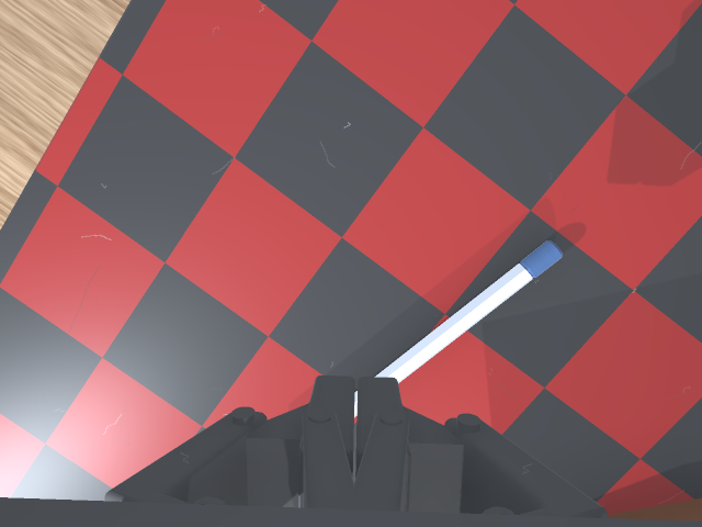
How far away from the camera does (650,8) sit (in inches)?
5.78

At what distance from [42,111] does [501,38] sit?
3.687 feet

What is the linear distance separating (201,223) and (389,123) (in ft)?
0.260

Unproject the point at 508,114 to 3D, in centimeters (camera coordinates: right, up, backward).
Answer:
(5.5, 5.2, -15.5)

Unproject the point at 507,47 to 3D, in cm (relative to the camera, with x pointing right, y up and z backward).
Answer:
(5.3, 7.4, -15.1)

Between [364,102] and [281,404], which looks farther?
[281,404]

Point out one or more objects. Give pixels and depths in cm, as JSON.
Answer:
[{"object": "pencil", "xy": [473, 312], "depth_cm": 16.1}]

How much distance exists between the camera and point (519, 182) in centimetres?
15.9

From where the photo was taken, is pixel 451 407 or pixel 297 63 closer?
pixel 297 63

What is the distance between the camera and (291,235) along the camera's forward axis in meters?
0.167

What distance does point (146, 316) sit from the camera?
0.176 m

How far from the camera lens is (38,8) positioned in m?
0.931

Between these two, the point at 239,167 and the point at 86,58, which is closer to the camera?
the point at 239,167

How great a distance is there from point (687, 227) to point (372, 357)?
0.124 meters

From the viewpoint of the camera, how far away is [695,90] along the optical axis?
15.1 cm

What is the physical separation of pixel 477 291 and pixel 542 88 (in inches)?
2.94

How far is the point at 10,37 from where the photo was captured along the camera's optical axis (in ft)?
3.100

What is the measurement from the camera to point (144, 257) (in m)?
0.172
